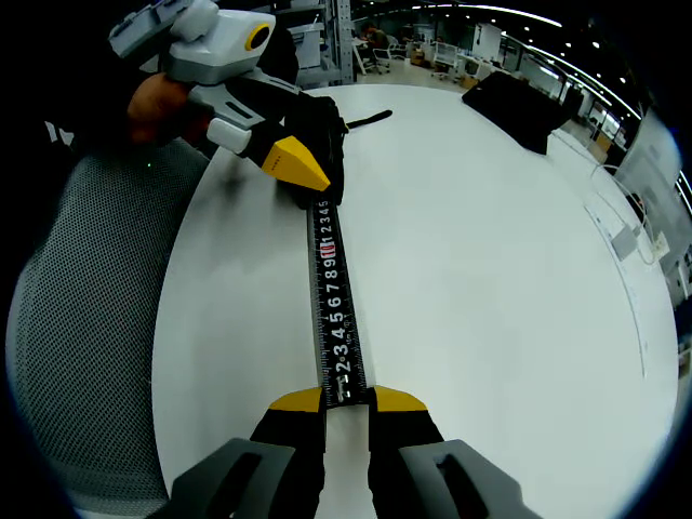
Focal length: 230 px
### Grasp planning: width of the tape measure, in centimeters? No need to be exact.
Approximately 2 centimetres

